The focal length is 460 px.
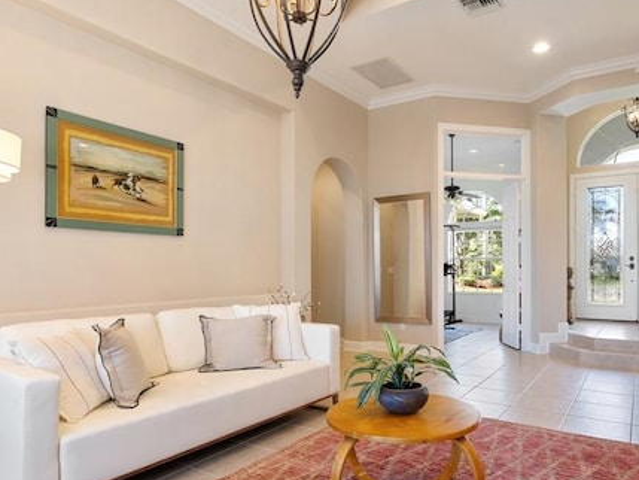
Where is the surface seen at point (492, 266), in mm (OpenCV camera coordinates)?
(3723, 567, 9554)

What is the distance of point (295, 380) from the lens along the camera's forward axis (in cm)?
324

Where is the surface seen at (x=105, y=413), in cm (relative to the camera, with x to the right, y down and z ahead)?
(-106, 87, 234)

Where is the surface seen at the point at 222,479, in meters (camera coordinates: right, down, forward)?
(-0.52, 1.30, 2.47)

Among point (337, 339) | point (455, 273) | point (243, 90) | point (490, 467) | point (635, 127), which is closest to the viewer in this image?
point (490, 467)

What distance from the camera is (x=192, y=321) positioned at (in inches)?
135

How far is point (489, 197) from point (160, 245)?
794cm

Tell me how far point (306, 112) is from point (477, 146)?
431 centimetres

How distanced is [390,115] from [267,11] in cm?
260

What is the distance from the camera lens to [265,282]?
4.78 meters

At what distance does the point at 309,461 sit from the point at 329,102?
421 centimetres

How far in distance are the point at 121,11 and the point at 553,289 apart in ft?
18.0

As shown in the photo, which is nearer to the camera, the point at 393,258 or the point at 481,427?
the point at 481,427

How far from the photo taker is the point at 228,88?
173 inches

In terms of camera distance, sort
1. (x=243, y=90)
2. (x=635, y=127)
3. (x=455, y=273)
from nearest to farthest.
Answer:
(x=243, y=90) → (x=635, y=127) → (x=455, y=273)

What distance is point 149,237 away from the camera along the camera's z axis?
372 centimetres

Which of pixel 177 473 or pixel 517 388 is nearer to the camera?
pixel 177 473

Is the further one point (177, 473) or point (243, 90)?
point (243, 90)

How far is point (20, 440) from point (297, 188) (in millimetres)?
3508

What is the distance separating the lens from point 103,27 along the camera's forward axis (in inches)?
133

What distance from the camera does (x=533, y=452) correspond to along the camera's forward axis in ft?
8.71

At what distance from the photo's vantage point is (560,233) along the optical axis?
5.80 m

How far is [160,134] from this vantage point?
3822mm
